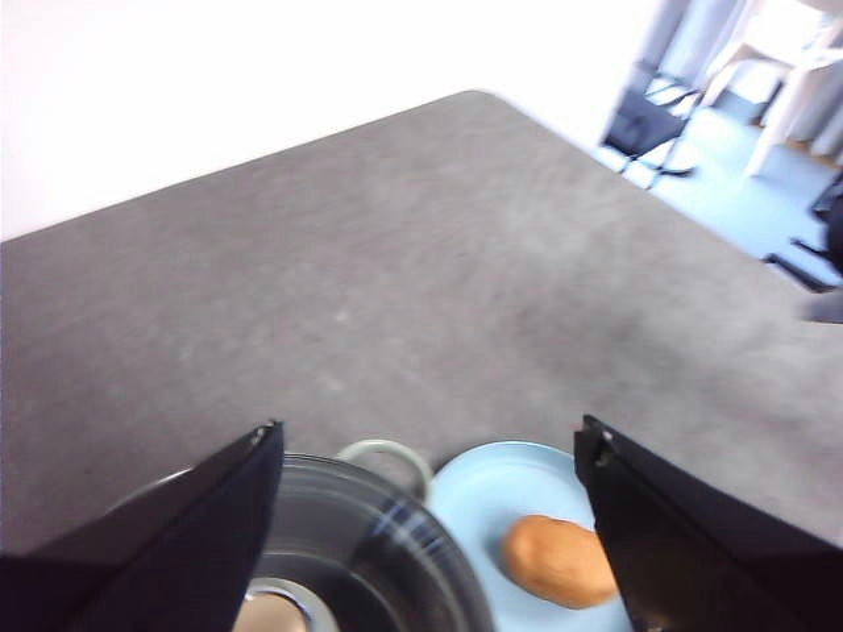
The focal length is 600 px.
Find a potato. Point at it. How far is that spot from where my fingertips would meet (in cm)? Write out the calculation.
Where the fingertips would meet: pixel (430, 437), depth ≈ 13.3 cm
Potato: pixel (560, 560), depth ≈ 44.3 cm
Ahead = object depth − fingertip depth = 44.3 − 13.3 = 31.0 cm
Right of the fingertips ≈ 9.5 cm
Down from the fingertips ≈ 15.3 cm
Total distance = √(ahead² + right² + down²) = √(31.0² + 9.5² + 15.3²) = 35.9 cm
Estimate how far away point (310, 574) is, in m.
0.409
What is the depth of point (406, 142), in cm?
90.7
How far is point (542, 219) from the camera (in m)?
0.838
